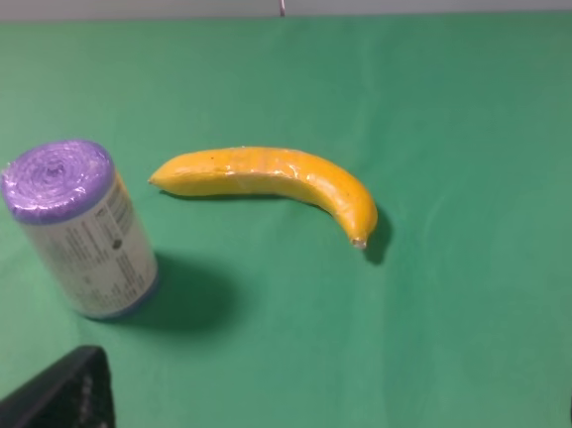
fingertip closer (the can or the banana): the can
